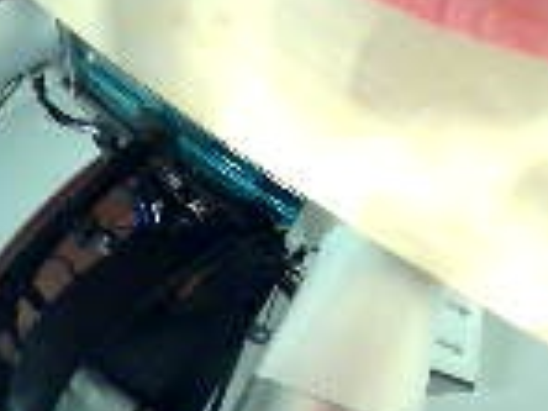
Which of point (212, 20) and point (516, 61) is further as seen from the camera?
point (212, 20)

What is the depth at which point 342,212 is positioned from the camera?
136 millimetres

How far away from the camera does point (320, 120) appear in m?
0.106

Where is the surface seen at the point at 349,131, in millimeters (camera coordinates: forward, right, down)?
(102, 28, -29)

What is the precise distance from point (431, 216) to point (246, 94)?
97 mm

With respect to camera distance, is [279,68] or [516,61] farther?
[279,68]

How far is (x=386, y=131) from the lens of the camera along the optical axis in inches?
3.65

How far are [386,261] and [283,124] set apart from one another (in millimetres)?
90

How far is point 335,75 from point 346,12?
2.2 centimetres

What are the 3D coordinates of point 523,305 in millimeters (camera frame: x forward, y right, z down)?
(110, 135, 61)

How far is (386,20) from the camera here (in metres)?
0.067

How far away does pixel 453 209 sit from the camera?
9.7cm

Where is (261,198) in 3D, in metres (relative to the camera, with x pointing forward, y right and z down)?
(0.252, -0.012, -0.006)

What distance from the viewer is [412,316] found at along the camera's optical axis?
12.7 cm

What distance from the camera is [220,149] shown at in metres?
0.239

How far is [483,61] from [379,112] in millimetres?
39

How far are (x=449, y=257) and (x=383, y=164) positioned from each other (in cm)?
6.1

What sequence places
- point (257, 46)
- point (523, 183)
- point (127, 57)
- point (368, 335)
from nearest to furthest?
point (523, 183) → point (257, 46) → point (368, 335) → point (127, 57)

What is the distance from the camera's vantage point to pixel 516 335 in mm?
684

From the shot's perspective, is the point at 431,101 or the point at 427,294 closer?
the point at 431,101

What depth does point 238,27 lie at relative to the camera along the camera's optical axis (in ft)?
0.323

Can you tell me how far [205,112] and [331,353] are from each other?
0.131m

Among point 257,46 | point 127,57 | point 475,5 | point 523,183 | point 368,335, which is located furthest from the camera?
point 127,57
